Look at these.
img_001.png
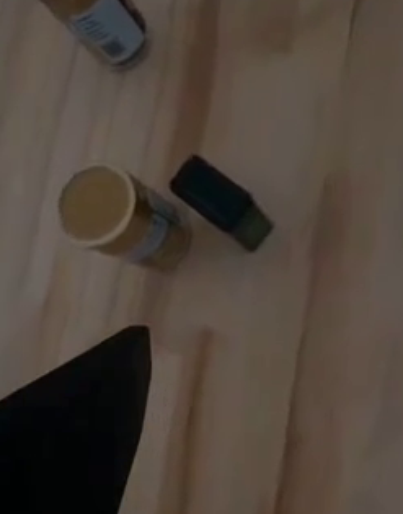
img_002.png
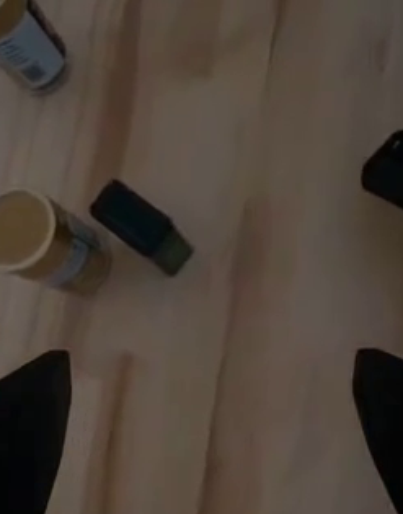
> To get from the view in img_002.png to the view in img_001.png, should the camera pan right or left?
left
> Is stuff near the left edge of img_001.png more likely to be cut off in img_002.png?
yes
